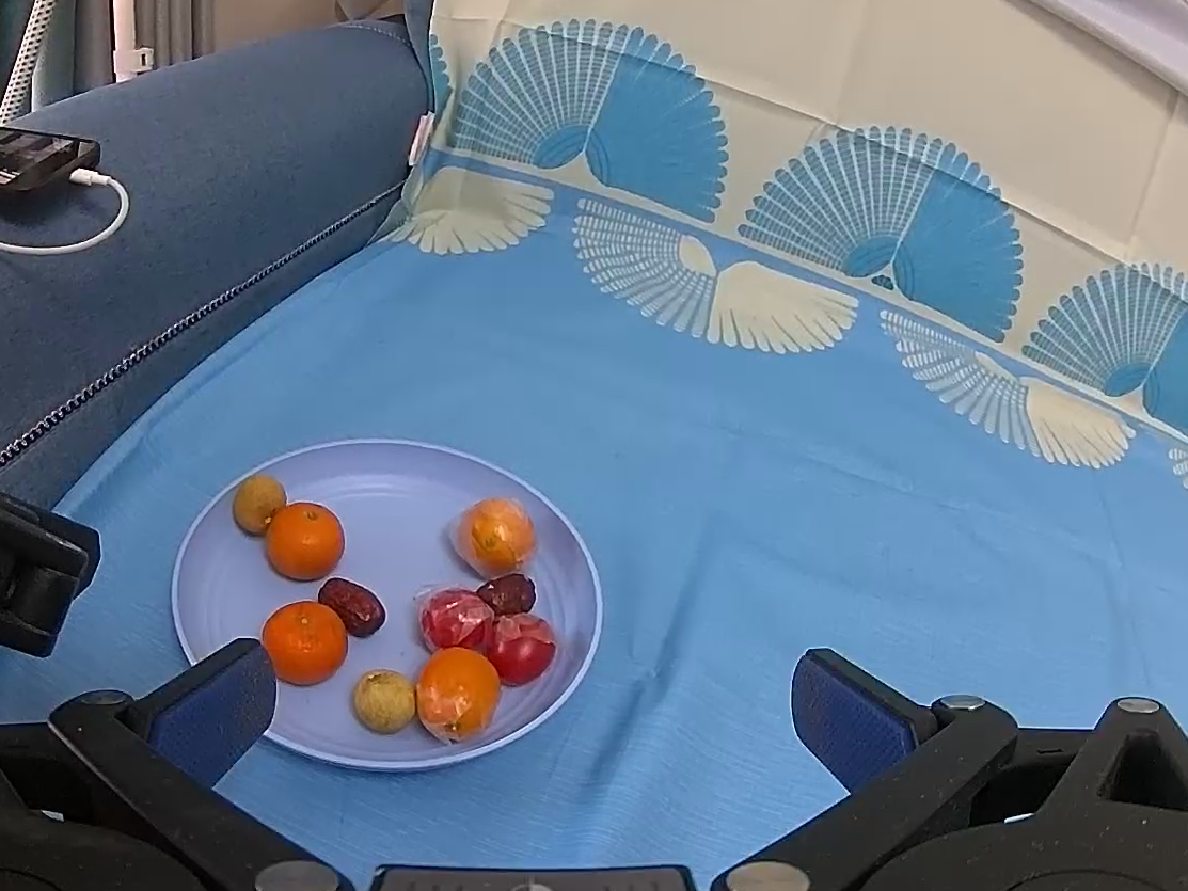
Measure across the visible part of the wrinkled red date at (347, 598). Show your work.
Real size ≈ 3.3 cm
Opposite edges: (328, 579), (377, 630)
Size in pixels = sqrt((377 - 328)^2 + (630 - 579)^2) = 71 px
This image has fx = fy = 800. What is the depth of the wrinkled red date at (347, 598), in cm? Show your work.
Depth = focal length * real size / size in pixels = 800 * 3.3 / 71 = 37.2 cm
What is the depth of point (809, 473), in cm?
50.5
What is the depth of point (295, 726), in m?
0.310
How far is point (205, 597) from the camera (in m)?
0.348
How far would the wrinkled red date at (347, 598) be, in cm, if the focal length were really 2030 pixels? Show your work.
Depth = focal length * real size / size in pixels = 2030 * 3.3 / 71 = 94.4 cm
